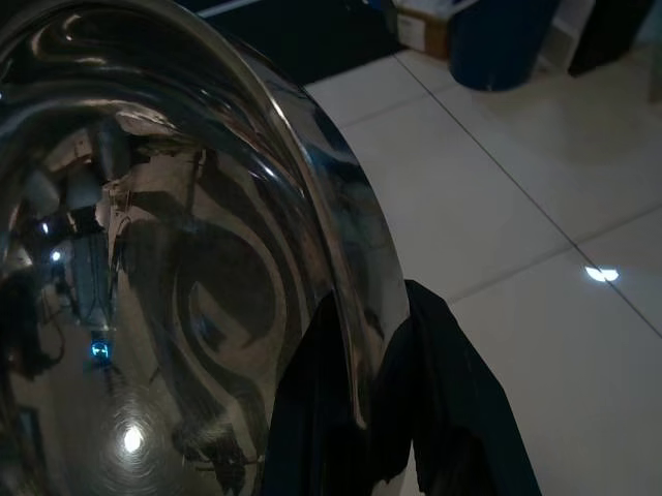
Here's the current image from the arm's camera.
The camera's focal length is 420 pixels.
**Question:** Can you tell how far the point at (508,321) is from the camera in mm? Return JSON.
**Answer:** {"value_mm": 808}

**Question:** Can you tell how far the point at (267,377) is from the camera in mm? Return JSON.
**Answer:** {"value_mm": 122}

**Question:** Can you tell how far the point at (490,226) is from the camera in mm? Return JSON.
**Answer:** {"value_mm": 917}

